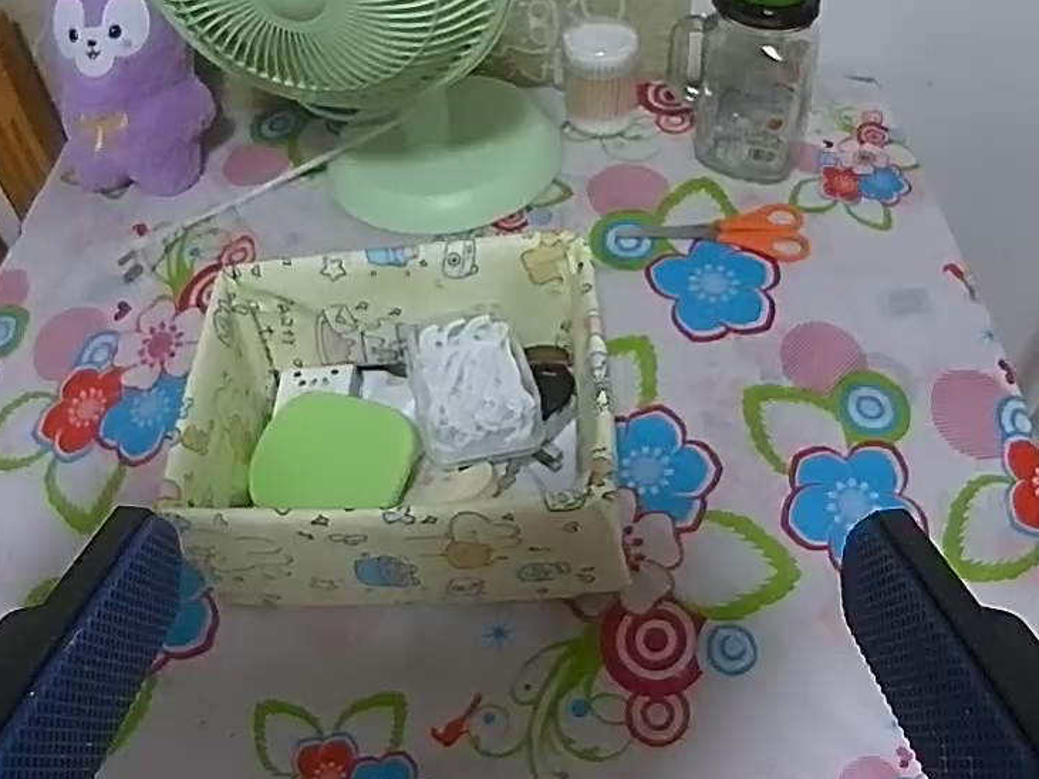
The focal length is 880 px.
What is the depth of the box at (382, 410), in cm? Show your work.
True size: about 17.5 cm
Opposite edges: (370, 251), (398, 601)
Size in pixels = sqrt((398 - 370)^2 + (601 - 251)^2) = 351 px
Depth = focal length * true size / size in pixels = 880 * 17.5 / 351 = 43.9 cm
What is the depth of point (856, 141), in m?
0.631
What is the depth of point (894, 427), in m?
0.454
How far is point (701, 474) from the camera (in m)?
0.448
